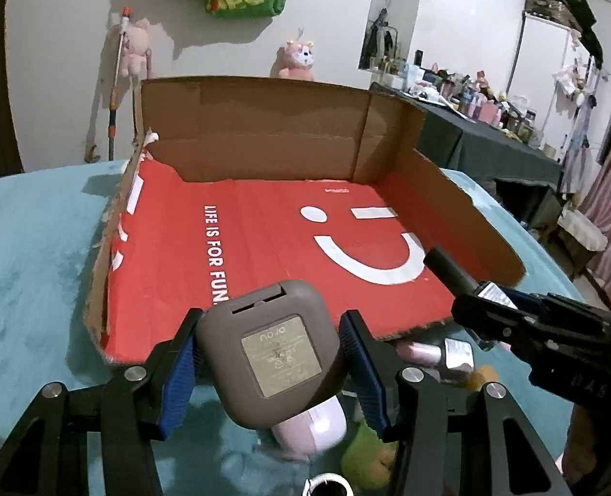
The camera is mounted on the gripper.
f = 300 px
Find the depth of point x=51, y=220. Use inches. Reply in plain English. Looking through the camera, point x=51, y=220 is about 9.9 inches away.
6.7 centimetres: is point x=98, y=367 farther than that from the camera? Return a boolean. True
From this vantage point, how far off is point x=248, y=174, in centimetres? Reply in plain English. Seen from the camera, point x=248, y=174 lies at a depth of 37.4 centimetres.
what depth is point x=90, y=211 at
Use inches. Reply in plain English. Point x=90, y=211 has a depth from the camera of 11.0 inches.
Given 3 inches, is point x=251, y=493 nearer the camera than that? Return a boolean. False
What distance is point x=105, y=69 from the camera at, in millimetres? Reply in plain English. In camera coordinates, point x=105, y=69 has a depth of 901 millimetres.
